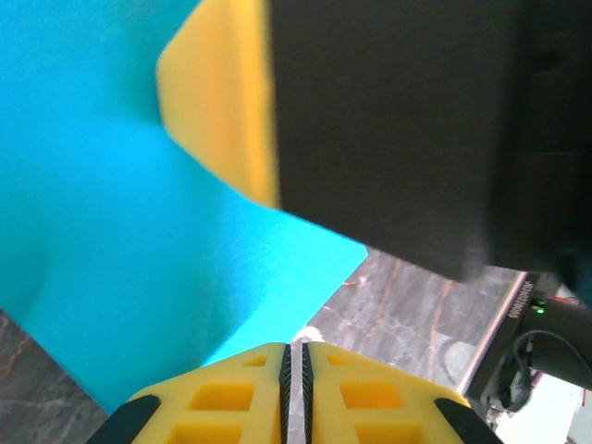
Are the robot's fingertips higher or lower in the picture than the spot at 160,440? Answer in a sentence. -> The robot's fingertips are higher in the picture.
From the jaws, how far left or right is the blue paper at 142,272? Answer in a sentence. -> Relative to the jaws, the side-to-side position of the blue paper at 142,272 is 3.6 cm left.
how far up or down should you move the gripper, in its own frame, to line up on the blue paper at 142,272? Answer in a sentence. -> The vertical component of the blue paper at 142,272's offset from the gripper axis, in the wrist image, is 2.5 cm up.
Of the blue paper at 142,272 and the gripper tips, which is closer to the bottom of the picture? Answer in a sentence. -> The gripper tips are nearer the bottom of the picture than the blue paper at 142,272.
